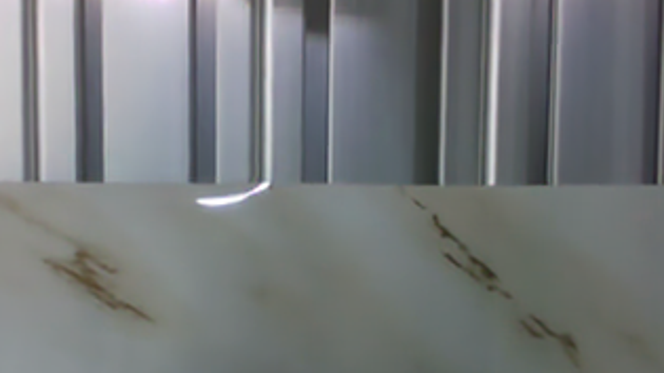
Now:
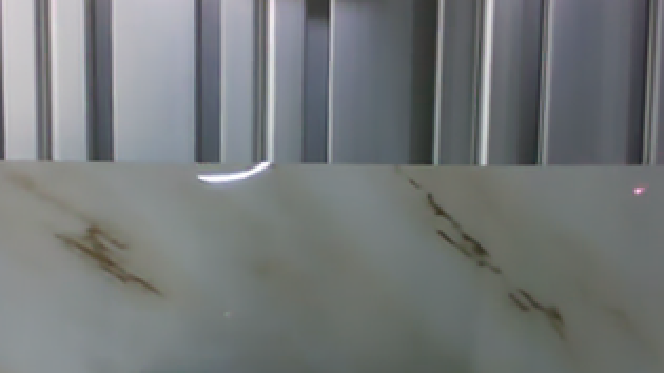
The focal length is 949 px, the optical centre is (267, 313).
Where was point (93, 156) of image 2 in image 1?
[82, 177]
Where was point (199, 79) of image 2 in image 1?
[193, 97]
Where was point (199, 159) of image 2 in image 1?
[193, 179]
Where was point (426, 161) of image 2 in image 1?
[432, 181]
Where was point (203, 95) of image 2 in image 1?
[198, 114]
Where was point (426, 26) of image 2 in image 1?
[431, 42]
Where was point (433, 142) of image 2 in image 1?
[438, 163]
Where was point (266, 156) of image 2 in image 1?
[264, 177]
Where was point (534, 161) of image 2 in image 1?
[544, 181]
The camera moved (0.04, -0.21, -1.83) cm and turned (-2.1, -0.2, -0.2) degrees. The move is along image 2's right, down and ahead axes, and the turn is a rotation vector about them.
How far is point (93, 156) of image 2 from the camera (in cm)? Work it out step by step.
Match in image 1: (82, 177)
Lens distortion: small
Without the rotation = (82, 177) rotated by (2.1, 0.2, 0.2) degrees = (85, 141)
Shift in y = 141 − 156 = -15 px
Pixels from centre = 141 − 313 = -172 px
Depth = (focal length × move down − pixels from centre × move ahead) ÷ shift = (949 × (-0.21) − (-172) × (-1.83)) ÷ (-15) = (-199.29 − 314.76) ÷ (-15) = -514.05 ÷ (-15) = 34.3 cm
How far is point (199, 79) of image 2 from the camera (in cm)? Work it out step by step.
Match in image 1: (193, 97)
Lens distortion: small
Without the rotation = (193, 97) rotated by (2.1, 0.2, 0.2) degrees = (196, 60)
Shift in y = 60 − 79 = -19 px
Pixels from centre = 60 − 313 = -253 px
Depth = (focal length × move down − pixels from centre × move ahead) ÷ shift = (949 × (-0.21) − (-253) × (-1.83)) ÷ (-19) = (-199.29 − 462.99) ÷ (-19) = -662.28 ÷ (-19) = 34.9 cm
